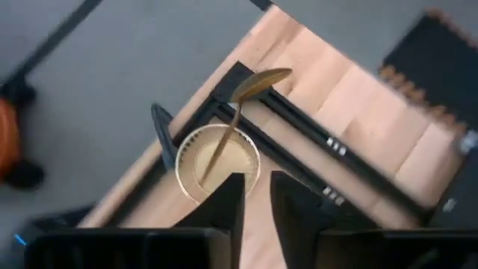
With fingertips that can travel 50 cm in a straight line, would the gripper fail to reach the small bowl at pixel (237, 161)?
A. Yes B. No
B. No
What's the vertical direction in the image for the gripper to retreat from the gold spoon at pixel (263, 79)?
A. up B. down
B. down
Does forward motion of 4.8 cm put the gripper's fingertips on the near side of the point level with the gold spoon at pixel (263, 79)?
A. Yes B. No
A. Yes
